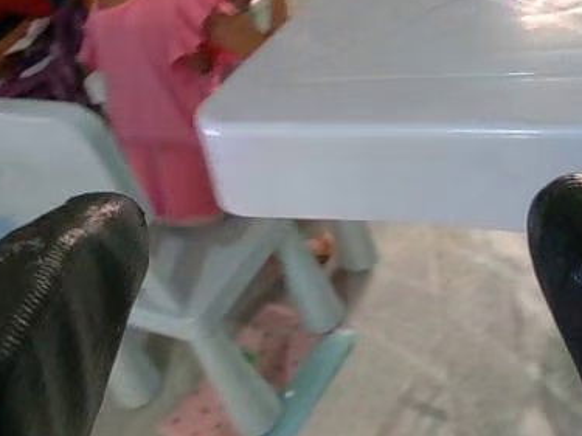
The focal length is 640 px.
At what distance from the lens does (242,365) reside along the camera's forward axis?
99.5 cm

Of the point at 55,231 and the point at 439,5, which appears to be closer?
the point at 55,231

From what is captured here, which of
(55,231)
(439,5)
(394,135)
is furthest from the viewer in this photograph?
(439,5)

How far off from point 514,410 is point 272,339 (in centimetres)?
45.4

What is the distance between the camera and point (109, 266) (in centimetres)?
8.8

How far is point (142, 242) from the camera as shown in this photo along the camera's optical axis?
11.2 centimetres

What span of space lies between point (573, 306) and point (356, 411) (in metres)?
1.00

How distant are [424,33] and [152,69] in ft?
2.20

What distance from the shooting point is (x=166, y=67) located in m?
0.87

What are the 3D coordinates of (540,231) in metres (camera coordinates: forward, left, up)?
(0.097, -0.039, -0.002)

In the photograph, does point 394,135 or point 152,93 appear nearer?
point 394,135

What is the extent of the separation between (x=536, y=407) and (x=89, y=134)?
0.76 m

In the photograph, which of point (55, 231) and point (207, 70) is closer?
point (55, 231)

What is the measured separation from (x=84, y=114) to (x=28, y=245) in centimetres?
61.0

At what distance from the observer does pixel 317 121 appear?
230 mm

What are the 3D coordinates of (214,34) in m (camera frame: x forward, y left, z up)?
(0.865, 0.106, 0.254)

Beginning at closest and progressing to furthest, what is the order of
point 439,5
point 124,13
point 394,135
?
point 394,135, point 439,5, point 124,13

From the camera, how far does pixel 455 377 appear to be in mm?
1042

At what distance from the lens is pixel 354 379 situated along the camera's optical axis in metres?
1.09

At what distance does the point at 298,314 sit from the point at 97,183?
0.62 m

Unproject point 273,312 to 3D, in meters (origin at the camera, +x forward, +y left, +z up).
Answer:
(1.272, 0.035, -0.189)

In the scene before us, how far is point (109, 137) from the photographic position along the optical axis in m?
0.66

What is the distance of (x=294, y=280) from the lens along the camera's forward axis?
44.77 inches
